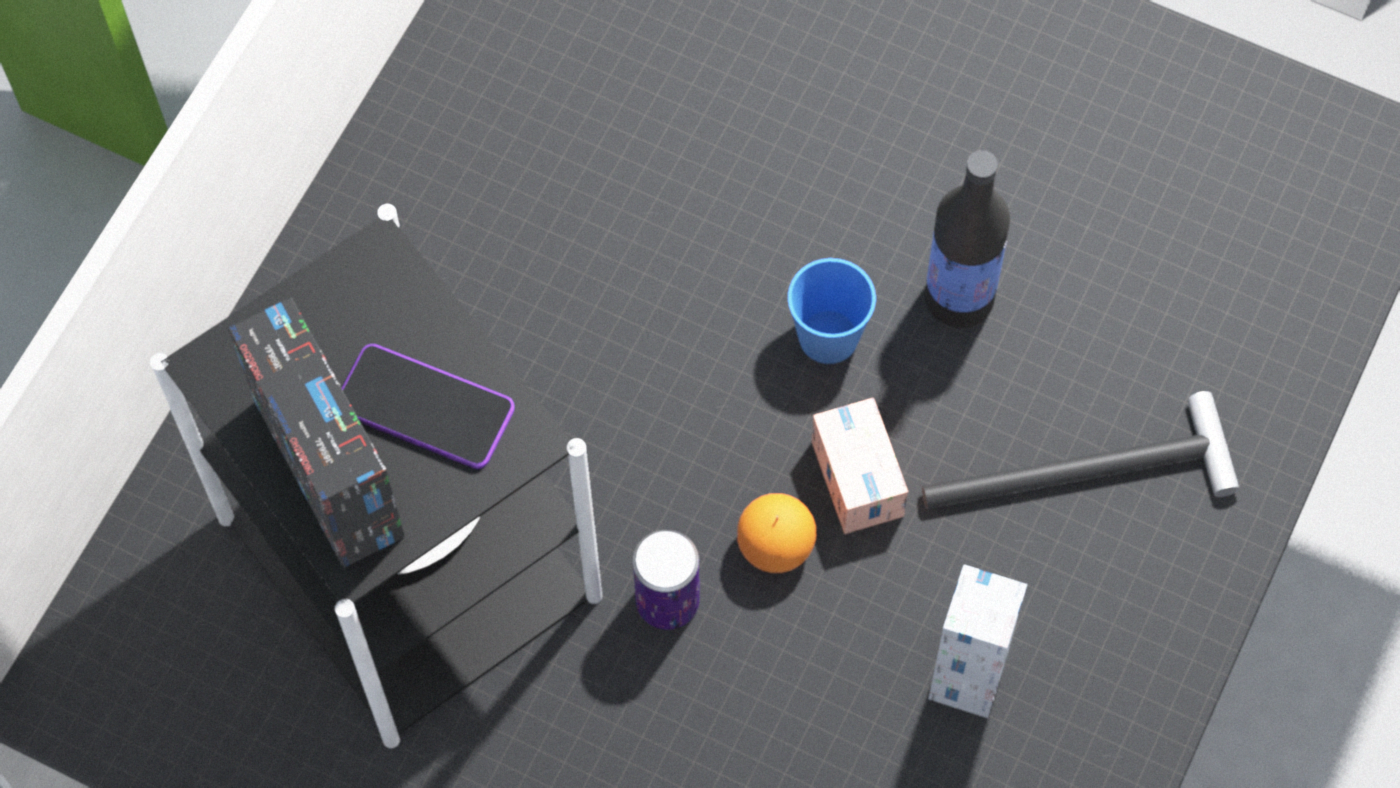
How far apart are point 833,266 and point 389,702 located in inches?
25.59

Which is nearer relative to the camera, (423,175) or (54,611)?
(54,611)

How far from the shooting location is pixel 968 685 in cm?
287.7

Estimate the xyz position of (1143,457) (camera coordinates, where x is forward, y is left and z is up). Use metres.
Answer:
(3.036, -0.465, -0.067)

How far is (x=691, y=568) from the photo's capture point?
288.5 centimetres

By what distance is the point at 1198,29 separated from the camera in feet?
10.742

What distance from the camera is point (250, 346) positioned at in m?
2.507

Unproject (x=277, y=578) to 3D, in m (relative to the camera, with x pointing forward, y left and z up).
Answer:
(3.008, 0.439, -0.192)

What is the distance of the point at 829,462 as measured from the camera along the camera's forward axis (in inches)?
117.82

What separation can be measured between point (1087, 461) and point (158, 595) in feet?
3.211

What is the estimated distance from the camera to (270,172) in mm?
3076

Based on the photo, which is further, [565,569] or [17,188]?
[17,188]

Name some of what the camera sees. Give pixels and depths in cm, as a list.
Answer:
- cup (830,308): 312.6 cm
- phone (427,406): 264.9 cm

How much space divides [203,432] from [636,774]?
598 millimetres

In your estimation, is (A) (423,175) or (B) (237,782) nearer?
(B) (237,782)

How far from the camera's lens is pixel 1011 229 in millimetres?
3173

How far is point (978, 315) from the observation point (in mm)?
3106

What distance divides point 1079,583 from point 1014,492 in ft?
0.384
